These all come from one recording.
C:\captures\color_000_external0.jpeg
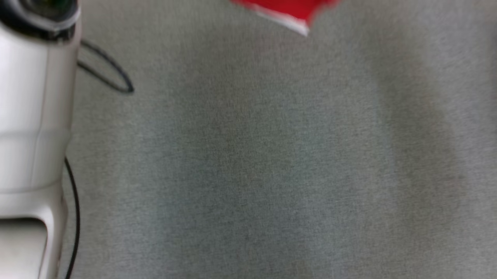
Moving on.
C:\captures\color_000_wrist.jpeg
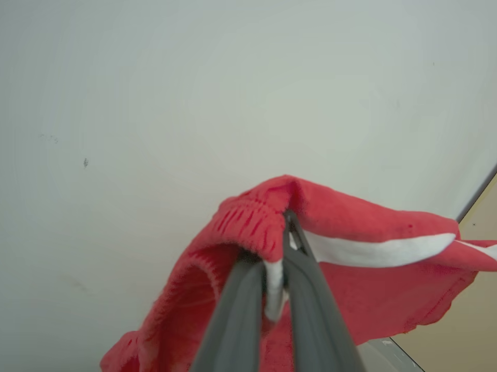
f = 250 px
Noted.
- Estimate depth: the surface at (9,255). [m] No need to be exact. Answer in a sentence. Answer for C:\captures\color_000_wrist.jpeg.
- As far as I can tell, the surface at (9,255) is 0.28 metres from the camera.
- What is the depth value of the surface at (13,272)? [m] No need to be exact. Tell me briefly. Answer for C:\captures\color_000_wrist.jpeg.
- The surface at (13,272) sits 0.28 metres from the camera.
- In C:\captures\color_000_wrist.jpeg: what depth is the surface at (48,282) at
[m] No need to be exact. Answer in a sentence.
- The surface at (48,282) appears at a camera distance of 0.29 metres.
